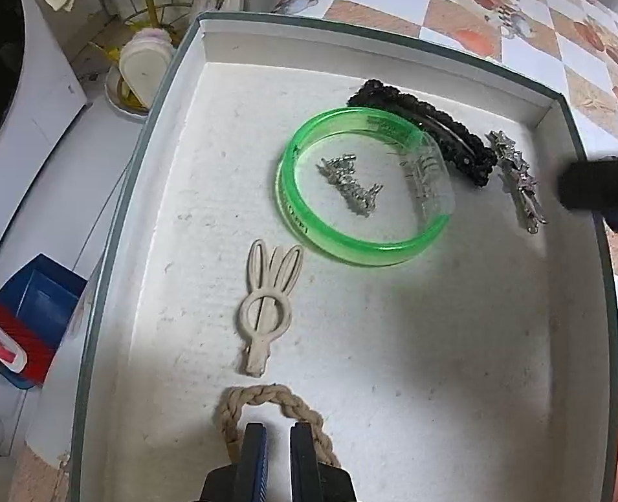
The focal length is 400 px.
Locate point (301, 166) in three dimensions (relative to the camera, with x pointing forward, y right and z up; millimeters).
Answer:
(179, -3, 39)

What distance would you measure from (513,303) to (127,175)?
17.3cm

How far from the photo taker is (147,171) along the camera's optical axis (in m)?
0.150

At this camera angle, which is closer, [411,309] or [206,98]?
[411,309]

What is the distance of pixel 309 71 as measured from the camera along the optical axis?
0.208m

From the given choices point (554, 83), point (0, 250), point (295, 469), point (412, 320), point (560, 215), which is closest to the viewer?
point (295, 469)

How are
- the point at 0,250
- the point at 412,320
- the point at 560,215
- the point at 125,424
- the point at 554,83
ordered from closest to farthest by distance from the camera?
the point at 125,424 < the point at 412,320 < the point at 560,215 < the point at 554,83 < the point at 0,250

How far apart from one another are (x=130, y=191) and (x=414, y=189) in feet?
0.400

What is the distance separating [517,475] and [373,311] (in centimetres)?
9.9

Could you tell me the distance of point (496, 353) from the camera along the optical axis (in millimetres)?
157

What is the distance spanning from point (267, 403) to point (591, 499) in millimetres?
150

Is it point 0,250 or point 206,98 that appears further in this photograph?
point 0,250

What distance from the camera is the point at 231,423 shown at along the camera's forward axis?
0.133 meters

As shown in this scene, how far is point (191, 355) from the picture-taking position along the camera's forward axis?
0.144 metres

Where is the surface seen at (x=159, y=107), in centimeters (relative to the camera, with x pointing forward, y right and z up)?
(15.4, -6.1, 6.3)

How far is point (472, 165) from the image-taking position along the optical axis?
0.610 feet

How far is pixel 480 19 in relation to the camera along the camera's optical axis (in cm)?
27.0

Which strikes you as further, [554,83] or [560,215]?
[554,83]

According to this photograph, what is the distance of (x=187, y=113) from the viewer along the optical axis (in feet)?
0.621

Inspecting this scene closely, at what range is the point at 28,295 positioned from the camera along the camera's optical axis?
2.234ft

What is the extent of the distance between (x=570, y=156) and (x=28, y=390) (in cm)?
87.4

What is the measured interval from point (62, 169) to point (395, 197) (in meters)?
0.898

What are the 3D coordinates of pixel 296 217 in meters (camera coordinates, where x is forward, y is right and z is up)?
(0.161, -0.005, 0.014)
